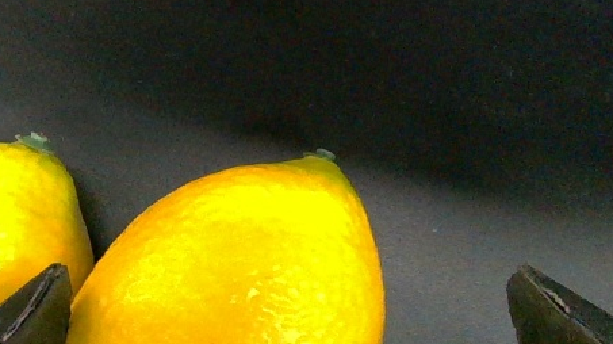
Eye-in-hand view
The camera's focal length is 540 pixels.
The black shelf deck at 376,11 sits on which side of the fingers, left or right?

right

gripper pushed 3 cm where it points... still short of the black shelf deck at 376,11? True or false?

true

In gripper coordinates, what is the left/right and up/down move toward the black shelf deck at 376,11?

3.0 cm right, 3.2 cm up

